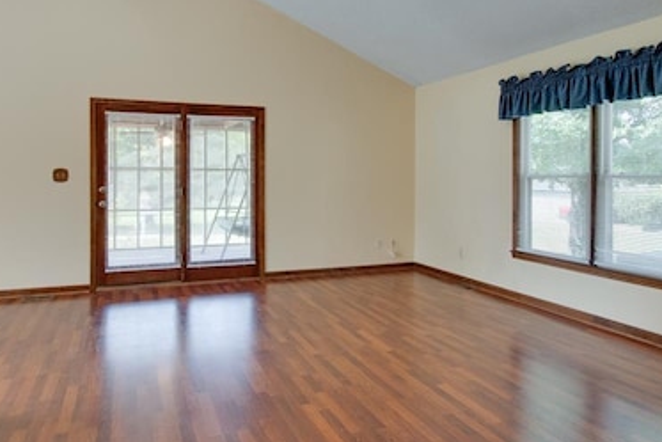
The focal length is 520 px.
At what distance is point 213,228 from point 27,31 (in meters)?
2.70

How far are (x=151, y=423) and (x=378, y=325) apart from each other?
2.06 m

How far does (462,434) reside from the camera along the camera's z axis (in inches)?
99.7

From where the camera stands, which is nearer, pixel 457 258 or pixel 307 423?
pixel 307 423

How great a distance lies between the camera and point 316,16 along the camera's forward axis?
5.68m

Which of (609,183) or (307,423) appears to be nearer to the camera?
(307,423)

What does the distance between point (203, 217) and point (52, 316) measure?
5.96 feet

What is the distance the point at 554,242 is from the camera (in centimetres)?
471

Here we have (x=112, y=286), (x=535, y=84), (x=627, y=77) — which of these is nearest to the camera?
(x=627, y=77)

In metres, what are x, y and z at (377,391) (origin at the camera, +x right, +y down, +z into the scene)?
(0.27, 0.95, 3.04)

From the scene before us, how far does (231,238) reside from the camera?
241 inches

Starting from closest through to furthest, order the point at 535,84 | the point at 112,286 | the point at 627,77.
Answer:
the point at 627,77 < the point at 535,84 < the point at 112,286

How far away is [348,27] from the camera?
5.63m

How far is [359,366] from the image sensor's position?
11.2 feet

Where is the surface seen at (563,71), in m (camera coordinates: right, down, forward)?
(2.01, -1.29, 4.31)

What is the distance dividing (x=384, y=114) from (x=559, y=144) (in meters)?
2.53

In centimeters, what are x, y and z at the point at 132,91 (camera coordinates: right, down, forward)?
(-208, -138, 552)

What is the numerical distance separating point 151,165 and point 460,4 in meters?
3.58

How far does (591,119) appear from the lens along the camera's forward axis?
419 centimetres

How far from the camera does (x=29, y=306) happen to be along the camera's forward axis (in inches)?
198

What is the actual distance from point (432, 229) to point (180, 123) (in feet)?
10.6

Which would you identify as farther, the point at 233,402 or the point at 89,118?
the point at 89,118

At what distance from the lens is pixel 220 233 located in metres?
6.07
